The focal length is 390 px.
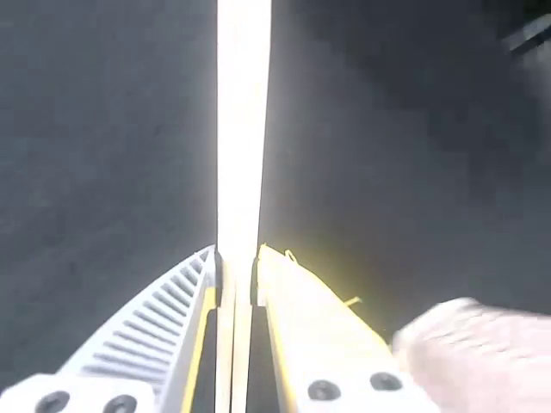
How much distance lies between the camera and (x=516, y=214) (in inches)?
13.15

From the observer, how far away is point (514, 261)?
0.324m

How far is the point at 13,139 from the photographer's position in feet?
0.866

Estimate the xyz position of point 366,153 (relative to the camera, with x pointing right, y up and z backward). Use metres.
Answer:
(0.081, 0.039, -0.317)

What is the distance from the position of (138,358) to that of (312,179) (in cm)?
23.4

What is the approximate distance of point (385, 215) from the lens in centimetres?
31.1

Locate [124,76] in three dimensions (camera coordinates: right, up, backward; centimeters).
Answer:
(-10.3, 9.1, -28.7)

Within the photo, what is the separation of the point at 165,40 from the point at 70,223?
0.494 ft

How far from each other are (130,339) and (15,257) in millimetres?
211

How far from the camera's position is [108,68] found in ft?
0.935

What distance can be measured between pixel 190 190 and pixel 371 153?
148mm

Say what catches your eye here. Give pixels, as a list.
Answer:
- chopstick (243, 129)

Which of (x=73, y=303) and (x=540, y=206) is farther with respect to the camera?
(x=540, y=206)

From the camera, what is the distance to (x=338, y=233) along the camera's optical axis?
297mm

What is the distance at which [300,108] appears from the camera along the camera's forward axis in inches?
12.23

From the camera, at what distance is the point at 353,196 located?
0.307 meters
